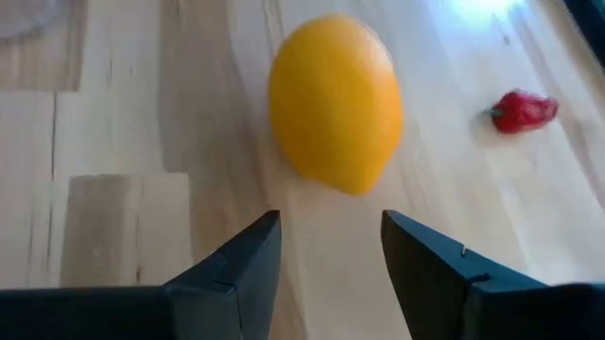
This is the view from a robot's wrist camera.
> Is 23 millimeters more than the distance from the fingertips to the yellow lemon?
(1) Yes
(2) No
2
